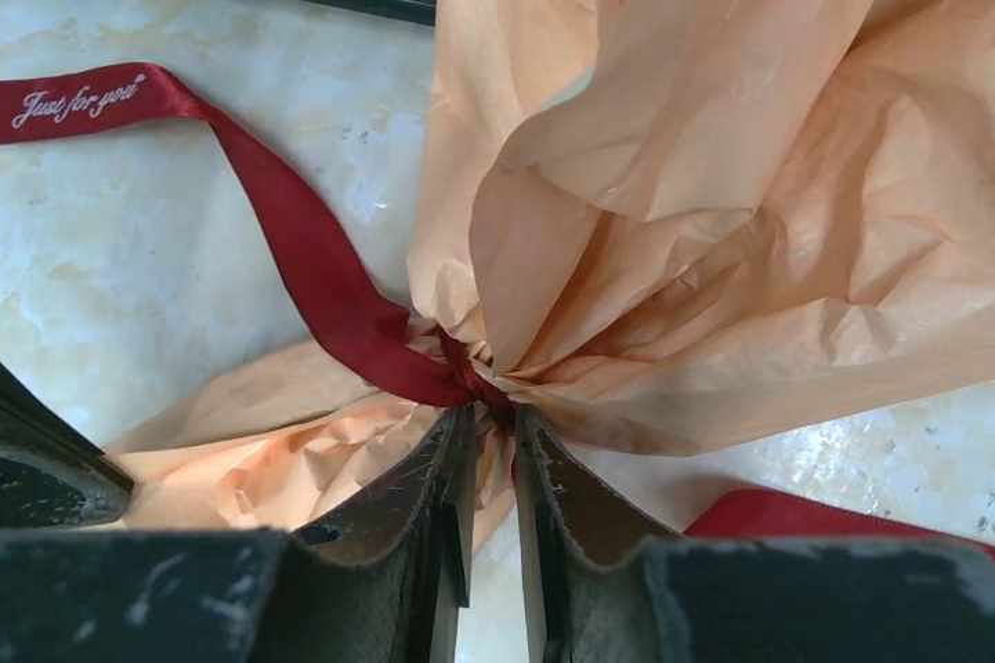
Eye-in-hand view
In the photo, the ribbon at 42,109 is found to the left of the gripper.
The distance from the camera to the knot at 470,379 is 6.3 inches.
